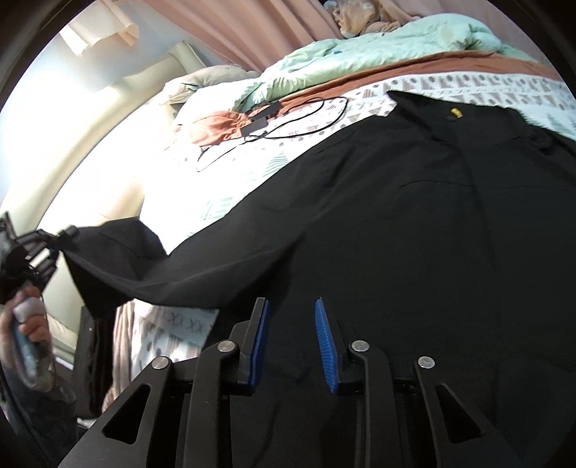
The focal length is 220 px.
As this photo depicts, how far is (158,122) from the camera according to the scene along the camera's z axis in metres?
0.85

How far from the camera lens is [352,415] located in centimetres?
11.7

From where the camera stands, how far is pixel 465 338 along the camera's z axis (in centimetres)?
10.8

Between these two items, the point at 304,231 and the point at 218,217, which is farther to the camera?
the point at 218,217

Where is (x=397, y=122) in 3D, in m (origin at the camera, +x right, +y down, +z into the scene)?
(0.151, -0.181, 0.256)

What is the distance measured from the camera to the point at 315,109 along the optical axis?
466mm

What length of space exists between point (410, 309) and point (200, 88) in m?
1.24

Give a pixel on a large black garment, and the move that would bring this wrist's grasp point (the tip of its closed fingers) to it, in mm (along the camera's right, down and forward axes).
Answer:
(396, 216), offset (97, -67, 63)

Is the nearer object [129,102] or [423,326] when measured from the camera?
[423,326]

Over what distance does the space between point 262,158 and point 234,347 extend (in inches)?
16.99

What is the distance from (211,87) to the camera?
0.80 metres

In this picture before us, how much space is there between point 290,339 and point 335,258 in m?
0.08

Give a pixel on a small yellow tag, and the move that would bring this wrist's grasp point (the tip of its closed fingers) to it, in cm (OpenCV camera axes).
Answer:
(456, 113), offset (26.6, -25.7, 10.7)

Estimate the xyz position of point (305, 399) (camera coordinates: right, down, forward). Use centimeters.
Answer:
(1.0, 11.2, 13.9)

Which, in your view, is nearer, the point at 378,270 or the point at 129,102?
the point at 378,270

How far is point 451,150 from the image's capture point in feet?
0.65

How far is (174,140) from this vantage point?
72.7cm

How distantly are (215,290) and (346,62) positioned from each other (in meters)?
0.80

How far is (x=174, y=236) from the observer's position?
1.509 ft
